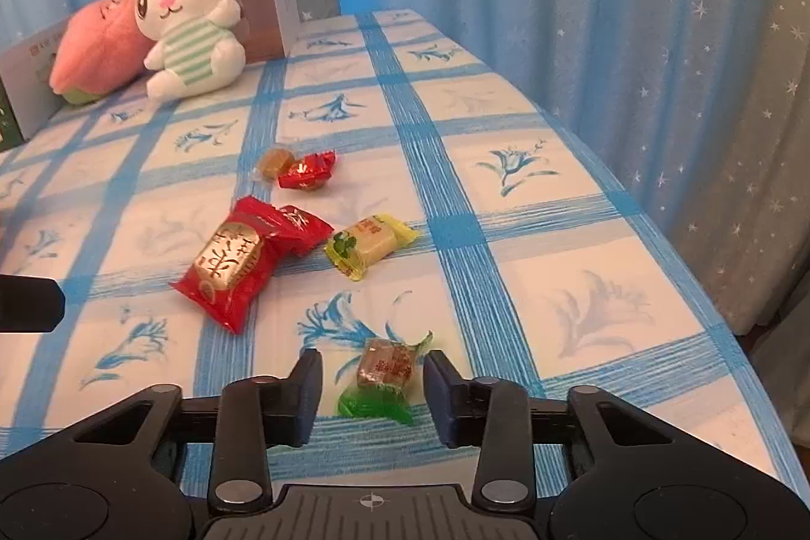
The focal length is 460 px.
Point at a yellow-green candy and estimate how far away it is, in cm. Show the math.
Pixel: (368, 244)
Edge pixels: (334, 265), (399, 220)
Size in the image = sqrt((399 - 334)**2 + (265 - 220)**2) = 79 px
True size ~ 4.3 cm
Depth = focal length * true size / size in the image = 460 * 4.3 / 79 = 25.0 cm
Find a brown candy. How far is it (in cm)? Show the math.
Pixel: (274, 159)
Edge pixels: (259, 175), (289, 149)
Size in the image = sqrt((289 - 259)**2 + (175 - 149)**2) = 40 px
True size ~ 2.7 cm
Depth = focal length * true size / size in the image = 460 * 2.7 / 40 = 31.1 cm
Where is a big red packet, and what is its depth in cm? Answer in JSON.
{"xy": [232, 260], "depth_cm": 21.1}
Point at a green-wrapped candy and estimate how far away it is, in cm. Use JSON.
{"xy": [384, 366], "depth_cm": 17.3}
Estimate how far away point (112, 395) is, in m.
0.188
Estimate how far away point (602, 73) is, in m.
0.656
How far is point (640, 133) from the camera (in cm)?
74.0
